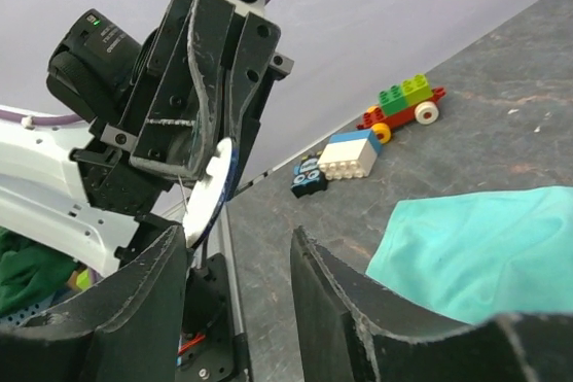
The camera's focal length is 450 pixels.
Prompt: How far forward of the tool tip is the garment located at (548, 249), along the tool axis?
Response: 8.8 cm

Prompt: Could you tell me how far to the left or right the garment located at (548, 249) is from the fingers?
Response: right: 23.0 cm

